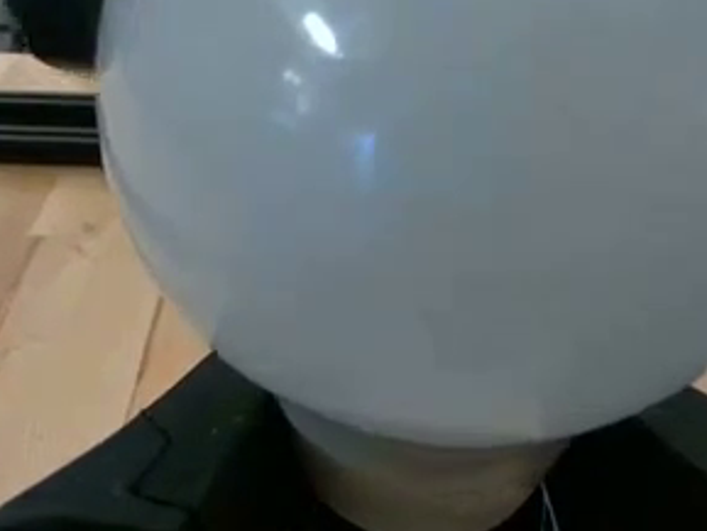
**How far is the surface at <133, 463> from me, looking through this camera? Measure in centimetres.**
6.6 cm.

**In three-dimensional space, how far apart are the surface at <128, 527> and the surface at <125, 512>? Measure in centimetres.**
1.4 cm.

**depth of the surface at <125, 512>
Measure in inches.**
2.3 in.

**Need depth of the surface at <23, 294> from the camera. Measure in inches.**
17.9 in.

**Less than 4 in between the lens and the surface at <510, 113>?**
Yes.

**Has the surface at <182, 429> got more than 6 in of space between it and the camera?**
No.

